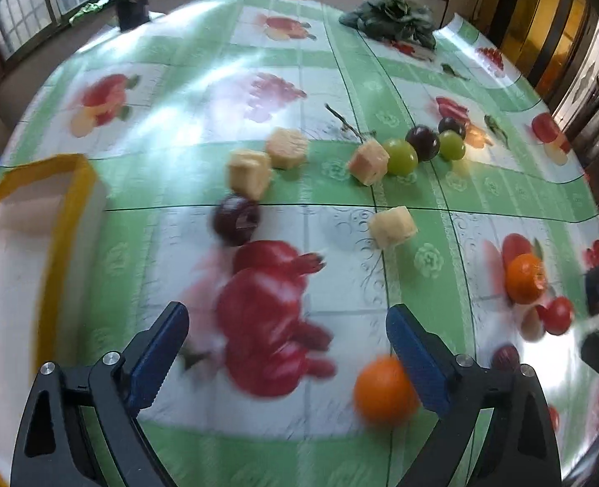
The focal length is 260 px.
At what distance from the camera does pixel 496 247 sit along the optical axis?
166 mm

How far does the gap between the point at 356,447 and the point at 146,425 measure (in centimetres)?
11.8

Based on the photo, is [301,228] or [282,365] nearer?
[282,365]

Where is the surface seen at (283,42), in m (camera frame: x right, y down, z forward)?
(-0.017, -0.262, 0.260)

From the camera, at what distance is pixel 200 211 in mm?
155

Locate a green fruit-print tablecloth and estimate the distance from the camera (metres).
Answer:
(428, 201), 0.175 metres

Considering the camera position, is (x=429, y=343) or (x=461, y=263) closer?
(x=429, y=343)

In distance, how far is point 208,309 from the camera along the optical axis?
0.13m

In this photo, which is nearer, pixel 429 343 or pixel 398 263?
pixel 429 343

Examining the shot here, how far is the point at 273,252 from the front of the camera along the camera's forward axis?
14.8 cm

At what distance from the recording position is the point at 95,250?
0.446 feet

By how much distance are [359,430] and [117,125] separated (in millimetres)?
305

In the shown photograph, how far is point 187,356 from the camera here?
0.391 feet

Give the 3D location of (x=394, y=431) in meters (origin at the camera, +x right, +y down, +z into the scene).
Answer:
(0.056, 0.107, 0.111)

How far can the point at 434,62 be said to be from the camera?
0.30m

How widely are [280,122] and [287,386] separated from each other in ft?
0.61

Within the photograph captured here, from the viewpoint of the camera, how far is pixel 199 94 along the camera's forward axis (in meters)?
0.20

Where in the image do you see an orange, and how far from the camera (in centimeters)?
[386, 392], 9.6 centimeters

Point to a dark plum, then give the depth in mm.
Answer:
[236,219], 132 mm

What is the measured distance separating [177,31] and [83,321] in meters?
0.34
